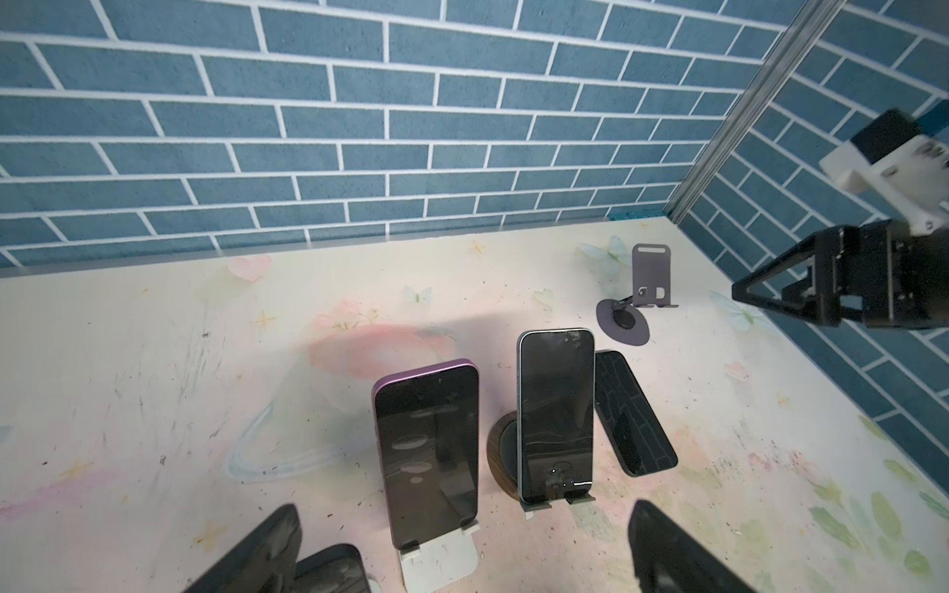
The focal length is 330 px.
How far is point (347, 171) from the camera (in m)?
0.46
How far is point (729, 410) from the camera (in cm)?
44.5
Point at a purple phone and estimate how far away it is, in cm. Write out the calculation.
Location: (426, 452)
Opposite edges: (381, 466), (478, 452)
Span in pixels = sqrt((478 - 381)**2 + (466 - 452)**2) = 98 px
Actual span ~ 7.0 cm
Distance from the camera = focal length * actual span / span in pixels = 330 * 7.0 / 98 = 23.6 cm
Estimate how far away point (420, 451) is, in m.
0.23
